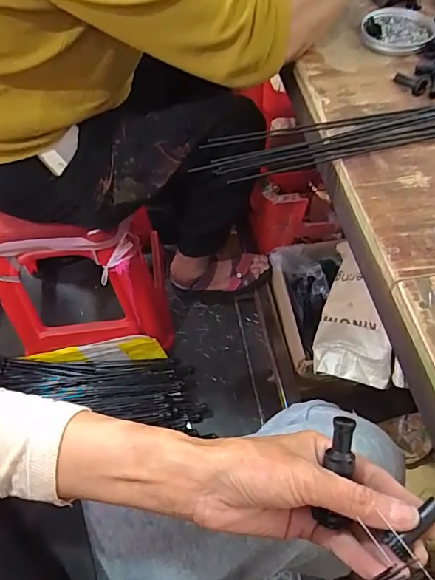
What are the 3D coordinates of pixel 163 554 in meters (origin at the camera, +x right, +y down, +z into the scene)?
(-0.045, 0.218, 0.339)

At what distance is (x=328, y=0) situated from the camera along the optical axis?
558mm

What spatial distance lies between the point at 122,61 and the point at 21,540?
58.3 cm

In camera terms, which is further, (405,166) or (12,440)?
(405,166)

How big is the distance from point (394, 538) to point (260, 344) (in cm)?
93.9

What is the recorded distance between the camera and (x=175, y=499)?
0.259m

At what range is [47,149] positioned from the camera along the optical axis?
25.74 inches

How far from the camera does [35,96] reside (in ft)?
1.984

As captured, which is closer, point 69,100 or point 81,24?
point 81,24

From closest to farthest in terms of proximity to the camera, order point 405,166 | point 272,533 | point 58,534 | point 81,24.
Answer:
1. point 272,533
2. point 58,534
3. point 405,166
4. point 81,24

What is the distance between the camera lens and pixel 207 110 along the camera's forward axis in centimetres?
72.8

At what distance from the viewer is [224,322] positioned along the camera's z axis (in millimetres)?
1194

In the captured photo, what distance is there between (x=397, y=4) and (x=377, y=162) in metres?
0.289

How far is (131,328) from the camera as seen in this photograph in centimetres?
104.6

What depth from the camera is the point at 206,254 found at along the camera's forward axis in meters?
0.935

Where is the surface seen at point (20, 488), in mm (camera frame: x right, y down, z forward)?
(-141, 143, 297)

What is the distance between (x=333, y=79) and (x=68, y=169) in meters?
0.396

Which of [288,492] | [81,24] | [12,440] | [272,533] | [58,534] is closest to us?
[288,492]

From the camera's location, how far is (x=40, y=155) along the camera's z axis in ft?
2.157

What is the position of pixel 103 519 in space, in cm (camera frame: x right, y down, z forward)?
(-9.9, 19.8, 35.7)

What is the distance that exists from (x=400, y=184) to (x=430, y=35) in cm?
26.0

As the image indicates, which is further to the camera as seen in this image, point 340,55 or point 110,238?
point 110,238

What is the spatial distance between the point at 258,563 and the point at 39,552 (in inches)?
7.04
